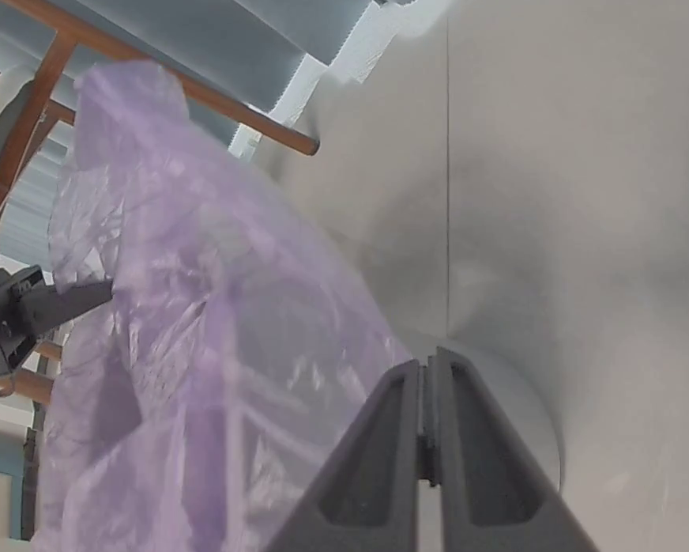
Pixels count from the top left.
Comparing the spot at pixel (x=626, y=349) and the spot at pixel (x=315, y=110), the smaller distance from the camera belongs to the spot at pixel (x=626, y=349).
Comparing the spot at pixel (x=359, y=259) and the spot at pixel (x=515, y=251), the smaller distance from the camera belongs to the spot at pixel (x=515, y=251).
Comparing the spot at pixel (x=546, y=68) and the spot at pixel (x=380, y=211), the smaller distance from the camera belongs to the spot at pixel (x=546, y=68).
Straight-line distance, the spot at pixel (x=315, y=110) to the spot at pixel (x=380, y=211): 309 mm.
A straight line from the spot at pixel (x=570, y=77) to the spot at pixel (x=626, y=349) would be 244 mm long.
The spot at pixel (x=570, y=77) lies at roughly 303 mm from the camera.
